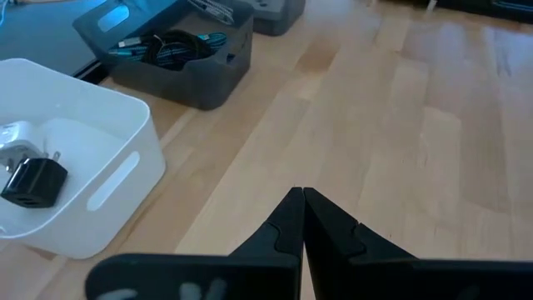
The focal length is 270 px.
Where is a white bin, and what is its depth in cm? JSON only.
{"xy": [93, 121], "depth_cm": 31.9}
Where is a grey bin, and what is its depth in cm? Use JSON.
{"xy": [198, 87], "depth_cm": 32.0}
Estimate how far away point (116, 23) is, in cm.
38.7
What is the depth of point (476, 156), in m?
0.325
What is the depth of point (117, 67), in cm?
35.5
